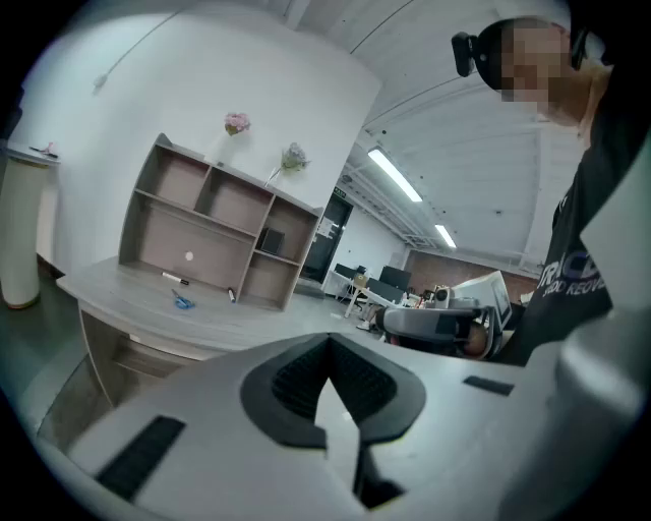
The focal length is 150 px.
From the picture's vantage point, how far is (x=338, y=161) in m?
0.893

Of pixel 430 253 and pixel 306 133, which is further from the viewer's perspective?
pixel 430 253

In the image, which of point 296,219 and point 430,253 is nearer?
point 296,219

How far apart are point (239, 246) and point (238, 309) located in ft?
1.018

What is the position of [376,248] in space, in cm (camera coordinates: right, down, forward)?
(151.2, -35.8, 447.2)

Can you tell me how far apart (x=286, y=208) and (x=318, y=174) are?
0.987ft

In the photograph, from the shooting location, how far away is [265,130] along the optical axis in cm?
65.0

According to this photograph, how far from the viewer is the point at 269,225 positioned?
759 mm

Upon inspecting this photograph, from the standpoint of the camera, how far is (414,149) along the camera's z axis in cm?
164.2

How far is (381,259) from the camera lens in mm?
4645

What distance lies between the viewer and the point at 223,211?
64.6cm

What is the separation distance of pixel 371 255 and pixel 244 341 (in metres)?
4.322

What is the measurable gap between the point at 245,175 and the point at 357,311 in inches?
142.07

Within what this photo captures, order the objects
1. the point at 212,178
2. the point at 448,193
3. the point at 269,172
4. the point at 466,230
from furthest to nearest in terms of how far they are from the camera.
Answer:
the point at 466,230 → the point at 448,193 → the point at 269,172 → the point at 212,178

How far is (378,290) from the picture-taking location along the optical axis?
2.584 metres

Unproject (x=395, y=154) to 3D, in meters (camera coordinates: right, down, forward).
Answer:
(1.025, -1.592, 1.915)

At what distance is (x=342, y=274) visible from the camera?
3.741m
